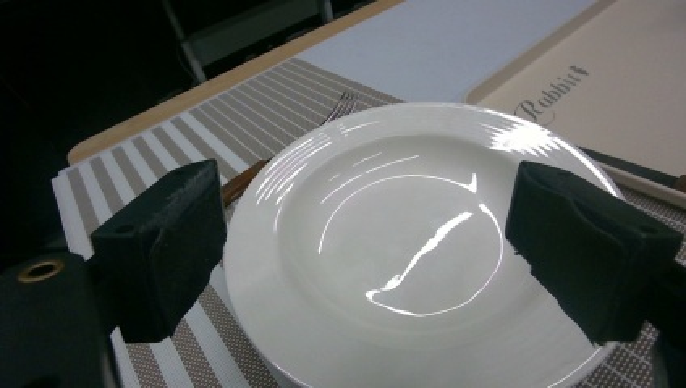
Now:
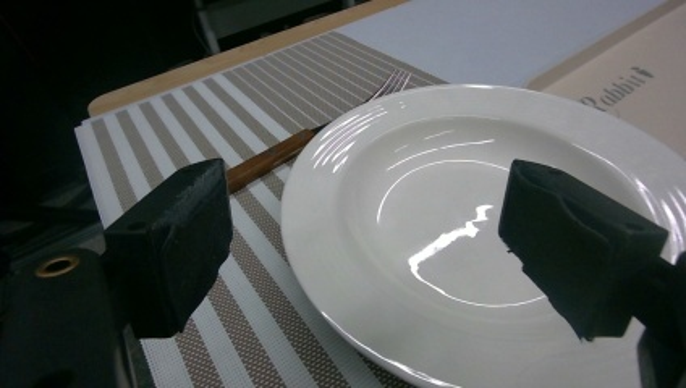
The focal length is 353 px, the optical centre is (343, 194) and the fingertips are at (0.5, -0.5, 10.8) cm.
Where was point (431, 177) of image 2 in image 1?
[377, 195]
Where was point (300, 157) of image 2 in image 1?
[245, 193]
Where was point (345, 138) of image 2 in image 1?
[292, 166]
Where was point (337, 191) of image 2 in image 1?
[280, 223]
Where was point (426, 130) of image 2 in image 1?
[369, 150]
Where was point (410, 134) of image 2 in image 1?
[354, 156]
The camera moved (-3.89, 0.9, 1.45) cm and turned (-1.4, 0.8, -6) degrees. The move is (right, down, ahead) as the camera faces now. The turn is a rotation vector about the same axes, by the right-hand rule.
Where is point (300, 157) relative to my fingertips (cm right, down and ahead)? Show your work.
In image 1: (245, 193)
Lens distortion: small
Corrected for the turn = (245, 193) rotated by (1.4, -0.8, 6) degrees = (241, 174)
Shift in x = 241 - 300 = -59 px
Pixels from centre = 241 - 343 = -102 px
Depth = (focal length * move right - pixels from centre * move ahead) / shift = (353 * (-3.89) - (-102) * 1.45) / (-59) = (-1373.17 - (-147.9)) / (-59) = -1225.27 / (-59) = 20.8 cm
Right of the camera = (x - centre x) * depth / focal length = (300 - 343) * 20.8 / 353 = -2.5 cm
Down from the camera = (y - centre y) * depth / focal length = (157 - 194) * 20.8 / 353 = -2.2 cm
Offset = (right, down, depth) - fingertips = (-2.5, -2.2, 20.8) - (0.5, -0.5, 10.8) = (-3.0, -1.7, 10.0) cm
Between the fingers? no
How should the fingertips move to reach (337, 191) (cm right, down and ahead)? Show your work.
In image 1: (280, 223)
Lens distortion: small
Corrected for the turn = (280, 223) rotated by (1.4, -0.8, 6) degrees = (273, 207)
Shift in x = 273 - 337 = -64 px
Pixels from centre = 273 - 343 = -70 px
Depth = (focal length * move right - pixels from centre * move ahead) / shift = (353 * (-3.89) - (-70) * 1.45) / (-64) = (-1373.17 - (-101.5)) / (-64) = -1271.67 / (-64) = 19.9 cm
Right of the camera = (x - centre x) * depth / focal length = (337 - 343) * 19.9 / 353 = -0.3 cm
Down from the camera = (y - centre y) * depth / focal length = (191 - 194) * 19.9 / 353 = -0.2 cm
Offset = (right, down, depth) - fingertips = (-0.3, -0.2, 19.9) - (0.5, -0.5, 10.8) = (-0.8, 0.3, 9.1) cm
Between the fingers? no
